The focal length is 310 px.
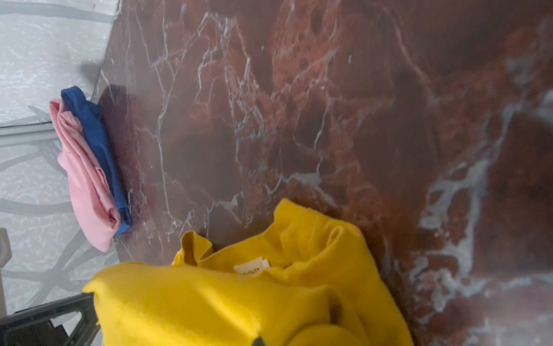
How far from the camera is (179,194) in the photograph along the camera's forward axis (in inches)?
11.59

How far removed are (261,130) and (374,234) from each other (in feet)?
0.265

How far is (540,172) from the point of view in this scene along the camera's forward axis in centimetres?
8.1

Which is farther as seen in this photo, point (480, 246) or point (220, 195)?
point (220, 195)

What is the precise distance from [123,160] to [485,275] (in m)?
0.455

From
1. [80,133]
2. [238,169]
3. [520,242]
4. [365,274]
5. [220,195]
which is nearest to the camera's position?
[520,242]

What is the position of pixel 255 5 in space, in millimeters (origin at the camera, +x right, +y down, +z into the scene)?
(-11, -78, 155)

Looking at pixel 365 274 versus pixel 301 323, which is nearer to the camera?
pixel 301 323

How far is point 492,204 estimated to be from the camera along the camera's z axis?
0.091 metres

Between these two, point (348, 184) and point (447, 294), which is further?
point (348, 184)

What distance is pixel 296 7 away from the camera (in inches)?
5.30

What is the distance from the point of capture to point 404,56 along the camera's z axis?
0.335 feet

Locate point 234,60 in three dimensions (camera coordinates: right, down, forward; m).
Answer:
(-0.024, -0.060, 0.178)

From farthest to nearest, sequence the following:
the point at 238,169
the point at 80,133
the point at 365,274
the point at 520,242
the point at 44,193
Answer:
the point at 44,193 > the point at 80,133 > the point at 238,169 > the point at 365,274 > the point at 520,242

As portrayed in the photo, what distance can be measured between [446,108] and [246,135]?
112mm

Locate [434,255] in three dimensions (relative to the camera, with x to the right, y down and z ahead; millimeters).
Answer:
(54, 27, 108)

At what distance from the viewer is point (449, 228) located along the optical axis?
102 millimetres

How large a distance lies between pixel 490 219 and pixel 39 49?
551 millimetres

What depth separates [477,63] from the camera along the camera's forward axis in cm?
8.7

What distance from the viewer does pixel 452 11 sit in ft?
0.293

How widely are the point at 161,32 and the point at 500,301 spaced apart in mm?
265

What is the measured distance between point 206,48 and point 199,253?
143 mm

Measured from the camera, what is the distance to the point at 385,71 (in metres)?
0.109
